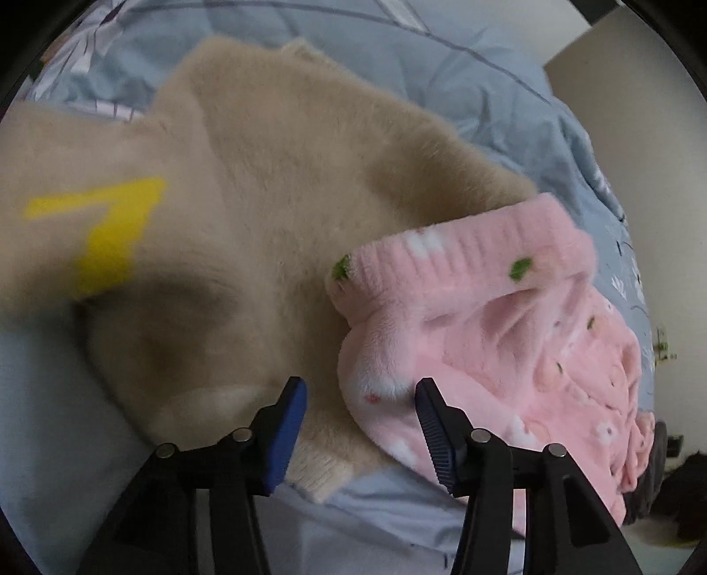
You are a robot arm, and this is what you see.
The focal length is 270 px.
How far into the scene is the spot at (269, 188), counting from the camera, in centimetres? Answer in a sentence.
The spot at (269, 188) has a depth from the camera of 15.9 centimetres.
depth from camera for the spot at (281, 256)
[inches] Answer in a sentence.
The range from the camera to the spot at (281, 256) is 6.5 inches.
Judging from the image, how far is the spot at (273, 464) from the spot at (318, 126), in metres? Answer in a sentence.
The spot at (273, 464) and the spot at (318, 126) are 0.197 metres apart.
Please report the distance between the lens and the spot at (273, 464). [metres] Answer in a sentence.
From the lens, the spot at (273, 464) is about 0.068 metres away.
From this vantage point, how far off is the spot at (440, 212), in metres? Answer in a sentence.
The spot at (440, 212) is at a depth of 0.166 metres.
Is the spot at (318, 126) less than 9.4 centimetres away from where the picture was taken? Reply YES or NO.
NO
